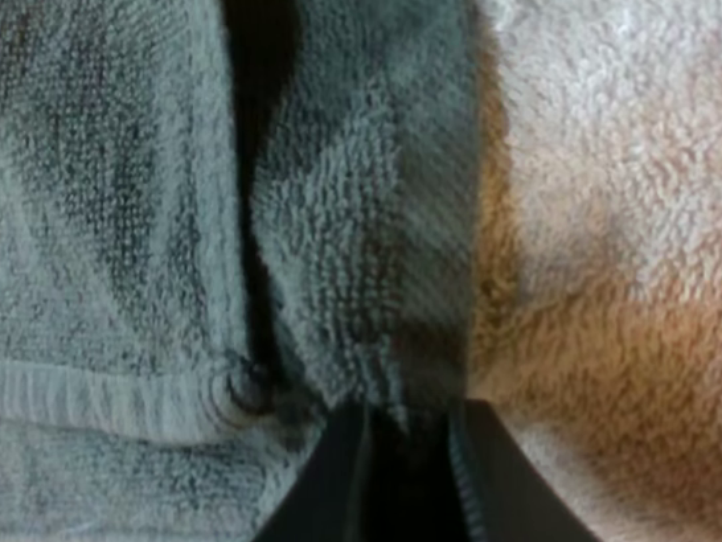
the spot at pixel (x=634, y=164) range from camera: 0.120 metres.
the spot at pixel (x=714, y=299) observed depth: 0.119 metres.
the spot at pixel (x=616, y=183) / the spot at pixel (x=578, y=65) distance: 0.019 metres.
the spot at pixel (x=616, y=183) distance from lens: 0.121 metres.
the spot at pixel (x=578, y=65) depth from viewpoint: 0.121 metres.
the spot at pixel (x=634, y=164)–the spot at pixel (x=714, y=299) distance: 0.023 metres.
